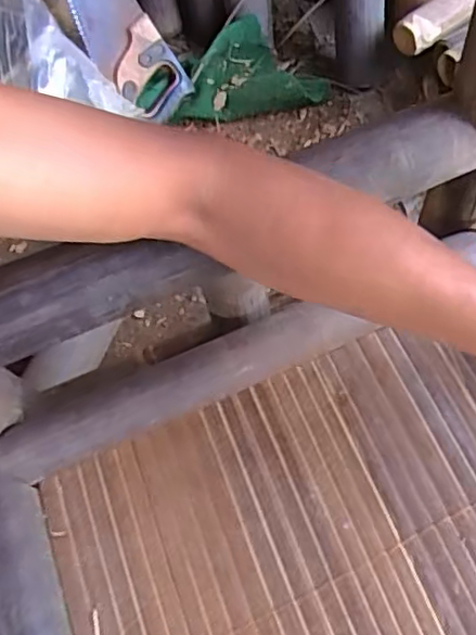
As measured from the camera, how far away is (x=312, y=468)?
1.631ft

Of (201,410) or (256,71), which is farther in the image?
(256,71)

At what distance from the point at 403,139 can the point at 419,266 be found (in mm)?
117

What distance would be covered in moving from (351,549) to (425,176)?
0.855 ft

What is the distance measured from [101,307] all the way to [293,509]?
0.646 ft

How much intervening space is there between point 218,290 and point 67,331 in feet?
0.36

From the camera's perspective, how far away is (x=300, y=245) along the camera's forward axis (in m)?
0.36

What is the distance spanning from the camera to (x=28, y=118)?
29.9 centimetres

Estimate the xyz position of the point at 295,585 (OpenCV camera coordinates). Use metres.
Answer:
(0.040, 0.177, 0.468)

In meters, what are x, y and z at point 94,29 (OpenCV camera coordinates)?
(-0.216, -0.433, 0.977)

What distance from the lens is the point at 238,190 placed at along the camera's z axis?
350 millimetres

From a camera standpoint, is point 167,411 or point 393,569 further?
point 167,411

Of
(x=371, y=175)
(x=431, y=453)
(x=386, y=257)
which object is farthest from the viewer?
(x=431, y=453)

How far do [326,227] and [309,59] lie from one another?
2.636 ft

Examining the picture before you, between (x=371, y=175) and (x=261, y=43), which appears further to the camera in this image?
(x=261, y=43)

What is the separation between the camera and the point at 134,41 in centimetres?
98.0

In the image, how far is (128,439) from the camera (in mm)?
515

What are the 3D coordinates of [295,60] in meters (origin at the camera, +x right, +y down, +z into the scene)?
(0.094, -0.421, 1.046)

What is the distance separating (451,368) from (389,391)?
53 millimetres

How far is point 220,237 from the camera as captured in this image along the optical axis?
14.76 inches

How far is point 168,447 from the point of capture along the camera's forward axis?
514 mm

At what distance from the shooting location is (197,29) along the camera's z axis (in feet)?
3.47

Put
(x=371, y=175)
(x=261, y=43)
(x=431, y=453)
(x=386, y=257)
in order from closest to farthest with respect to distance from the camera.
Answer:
(x=386, y=257)
(x=371, y=175)
(x=431, y=453)
(x=261, y=43)
